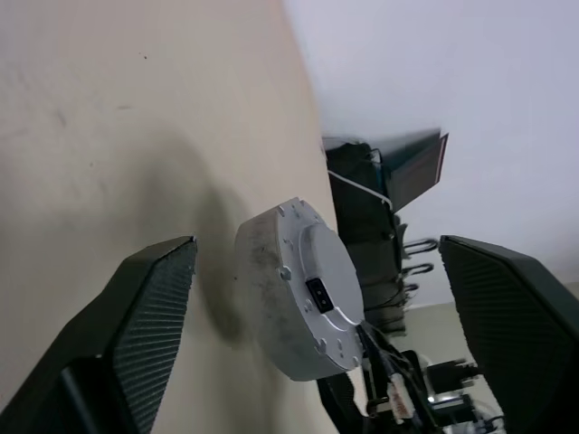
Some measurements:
Need the closer of the surface at (50, 129) and the surface at (162, 312) to the camera.
(1) the surface at (50, 129) (2) the surface at (162, 312)

2

Need the closer of the surface at (331, 412) and the surface at (16, 234) to the camera.
(1) the surface at (331, 412) (2) the surface at (16, 234)

2

Need the closer of the surface at (258, 328) and the surface at (478, 273) to the camera.
(1) the surface at (258, 328) (2) the surface at (478, 273)

2

Let me know the depth of the surface at (460, 281).
(1) 1.8 inches (2) 7.6 inches (3) 3.7 inches

3

How far apart are the surface at (258, 328) and the surface at (460, 281) in real space, point to point?
(1) 8.3 inches (2) 3.8 inches (3) 5.6 inches

2

